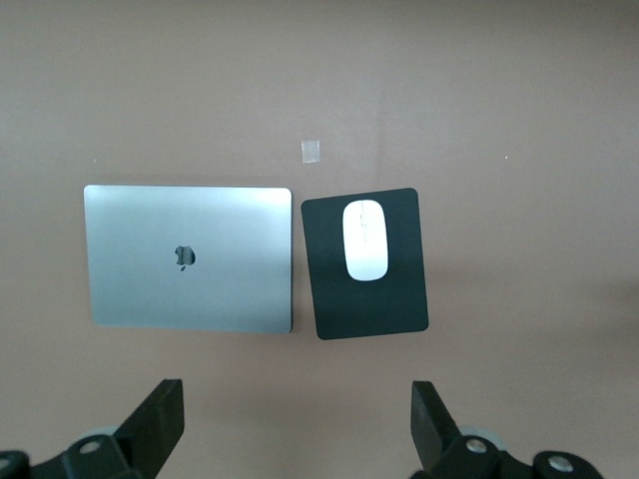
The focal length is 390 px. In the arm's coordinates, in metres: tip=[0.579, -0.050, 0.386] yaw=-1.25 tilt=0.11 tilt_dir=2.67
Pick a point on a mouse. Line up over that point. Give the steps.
Mouse: at (362, 219)
Going straight down, the gripper lands at: (337, 241)
Offset right in the image ≈ 0.036 m
Offset up in the image ≈ 0.032 m
Image right, in the arm's axes = (cos(yaw), sin(yaw)) = (cos(-1.25), sin(-1.25)) = (0.315, -0.949)
Image up, in the arm's axes = (-sin(yaw), cos(yaw)) = (0.949, 0.315)
Move = offset right × image right + offset up × image up = 0.036 × (0.315, -0.949) + 0.032 × (0.949, 0.315) = (0.042, -0.024) m
Target = tip + move = (0.579, -0.050) + (0.042, -0.024) = (0.621, -0.074) m
Length of the move = √(0.042² + (-0.024)²) = 0.048 m
Lined up before the move (within 0.02 m)? 0.048 ≥ 0.02, so no
